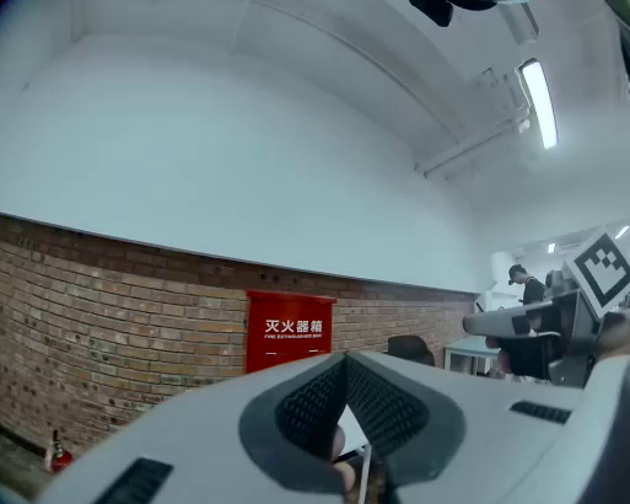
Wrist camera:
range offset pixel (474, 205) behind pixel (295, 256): 1.560 m.
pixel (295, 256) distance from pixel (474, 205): 3.481 m.
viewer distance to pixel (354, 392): 0.090 m.
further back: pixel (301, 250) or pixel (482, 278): Pixel (482, 278).
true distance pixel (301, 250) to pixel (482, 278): 3.098 m.
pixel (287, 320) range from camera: 0.666 m.
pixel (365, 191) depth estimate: 1.395 m.
